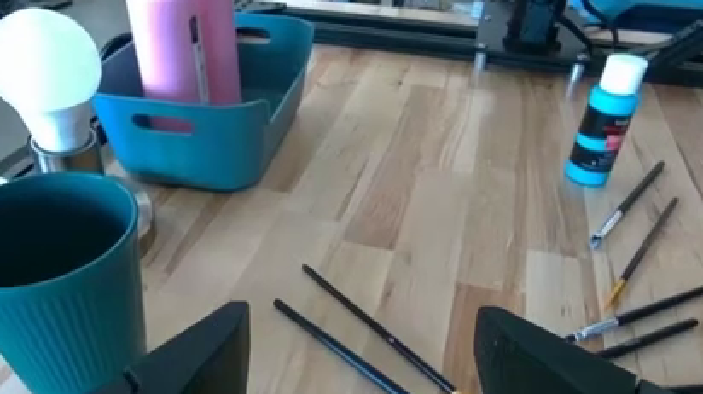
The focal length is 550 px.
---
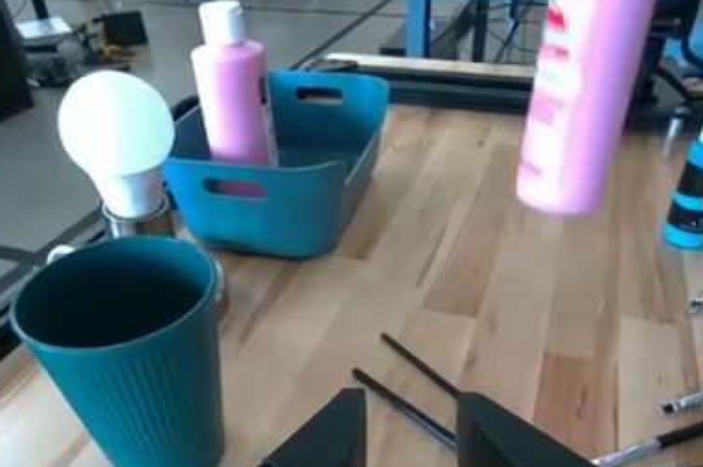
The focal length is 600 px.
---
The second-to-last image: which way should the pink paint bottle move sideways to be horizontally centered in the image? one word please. Right.
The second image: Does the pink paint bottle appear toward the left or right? Right.
